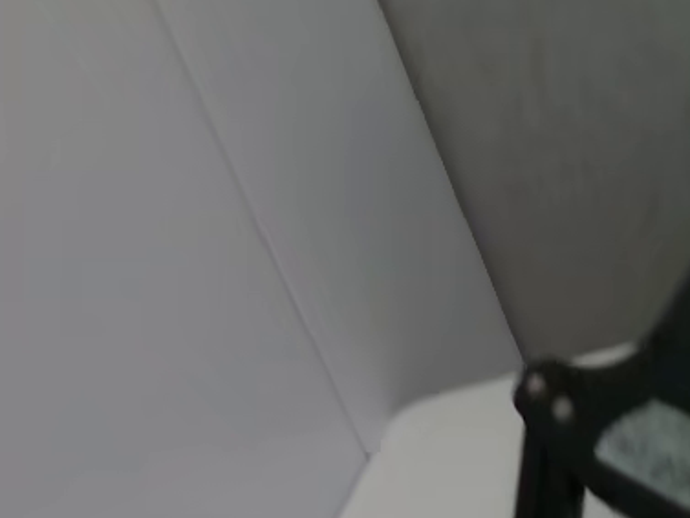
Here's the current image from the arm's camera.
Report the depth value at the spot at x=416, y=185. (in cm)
roughly 68.1 centimetres
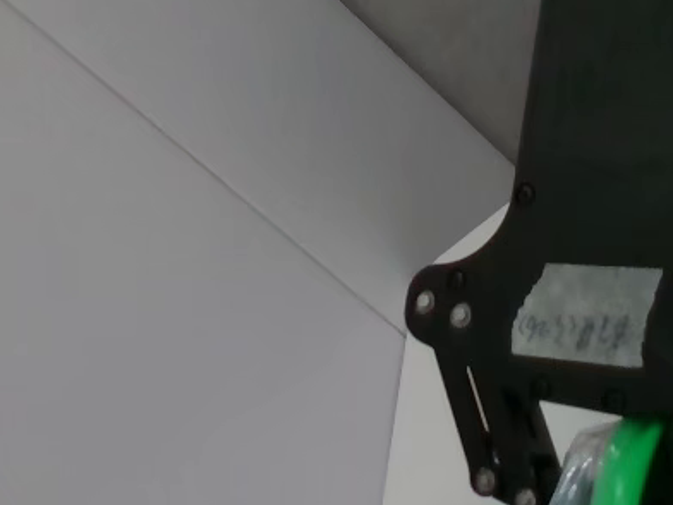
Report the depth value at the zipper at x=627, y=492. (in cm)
roughly 13.5 centimetres
